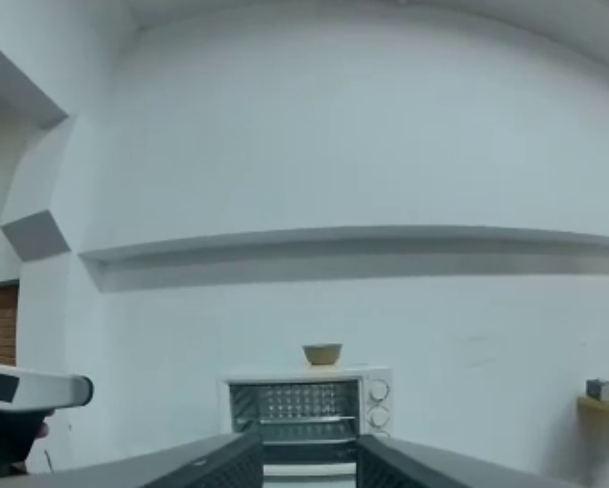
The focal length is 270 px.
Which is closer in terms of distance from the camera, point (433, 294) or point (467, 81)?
point (433, 294)

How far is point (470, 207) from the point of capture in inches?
36.85

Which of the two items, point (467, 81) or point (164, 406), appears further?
point (467, 81)

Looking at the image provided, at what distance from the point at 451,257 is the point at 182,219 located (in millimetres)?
1069

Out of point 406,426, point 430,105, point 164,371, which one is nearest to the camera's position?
point 406,426

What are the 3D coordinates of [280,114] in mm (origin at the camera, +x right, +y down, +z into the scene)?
(-101, -546, 1125)

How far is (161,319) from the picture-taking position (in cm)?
102.9

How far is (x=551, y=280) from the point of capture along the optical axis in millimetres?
961

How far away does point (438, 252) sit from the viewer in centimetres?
103.8

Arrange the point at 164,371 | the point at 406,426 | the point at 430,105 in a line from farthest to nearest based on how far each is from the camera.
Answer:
the point at 430,105 > the point at 164,371 > the point at 406,426

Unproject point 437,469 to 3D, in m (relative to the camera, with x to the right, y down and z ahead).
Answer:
(0.040, 0.065, 0.057)

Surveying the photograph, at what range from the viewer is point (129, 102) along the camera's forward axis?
4.172 feet

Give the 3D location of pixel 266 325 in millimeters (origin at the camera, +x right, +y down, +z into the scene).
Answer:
(-149, 306, 991)

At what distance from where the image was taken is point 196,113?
3.851 ft

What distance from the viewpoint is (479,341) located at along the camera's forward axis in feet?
2.973

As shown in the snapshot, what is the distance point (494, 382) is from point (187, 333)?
4.157 feet

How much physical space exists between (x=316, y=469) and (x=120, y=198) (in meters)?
1.238

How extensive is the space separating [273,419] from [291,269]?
0.557 meters

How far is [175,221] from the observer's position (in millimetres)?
991

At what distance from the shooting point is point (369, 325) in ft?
3.158

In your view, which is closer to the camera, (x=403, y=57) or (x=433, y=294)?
(x=433, y=294)

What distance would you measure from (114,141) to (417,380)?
172.9 cm

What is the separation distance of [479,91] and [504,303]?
1.019m
